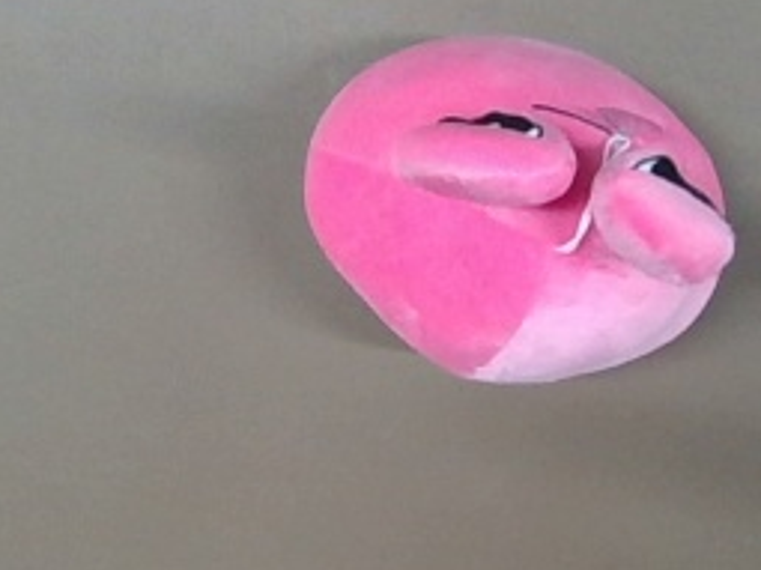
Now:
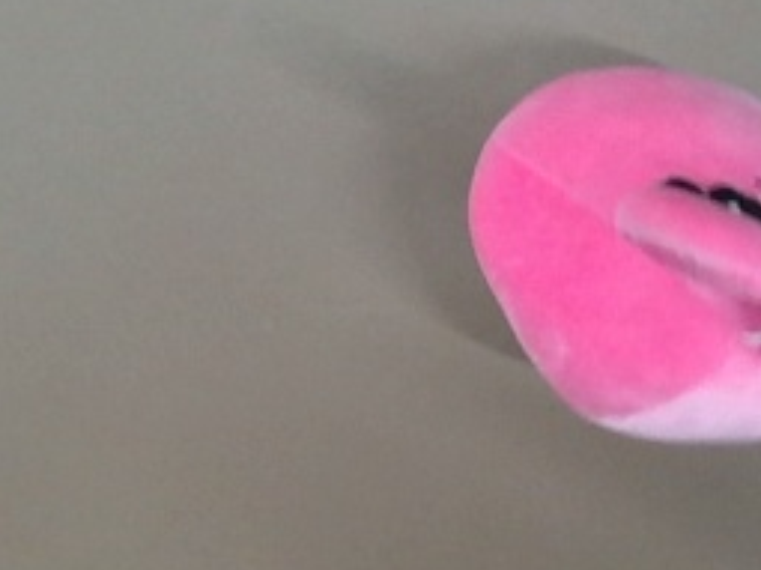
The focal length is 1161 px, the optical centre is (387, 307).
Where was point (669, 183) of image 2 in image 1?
[439, 123]
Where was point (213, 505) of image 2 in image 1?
out of view
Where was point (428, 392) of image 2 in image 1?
[340, 405]
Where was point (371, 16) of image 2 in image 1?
[186, 69]
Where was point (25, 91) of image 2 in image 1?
out of view
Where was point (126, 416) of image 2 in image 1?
[69, 505]
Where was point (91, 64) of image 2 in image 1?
out of view
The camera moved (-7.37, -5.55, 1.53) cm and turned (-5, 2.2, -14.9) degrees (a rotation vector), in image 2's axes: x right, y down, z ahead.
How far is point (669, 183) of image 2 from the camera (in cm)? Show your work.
Same point in image 1: (439, 123)
Lens distortion: small
Without the rotation = (439, 123) rotated by (5, -2.2, 14.9) degrees = (455, 33)
Shift in x = 455 − 669 = -214 px
Pixels from centre = 455 − 387 = 68 px
Depth = (focal length × move right − pixels from centre × move ahead) ÷ shift = (1161 × (-7.37) − 68 × 1.53) ÷ (-214) = (-8556.57 − 104.04) ÷ (-214) = -8660.61 ÷ (-214) = 40.5 cm
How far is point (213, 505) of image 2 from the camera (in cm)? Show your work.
Same point in image 1: out of view, so can't triangulate
Depth by eye ≈ 61.9 cm
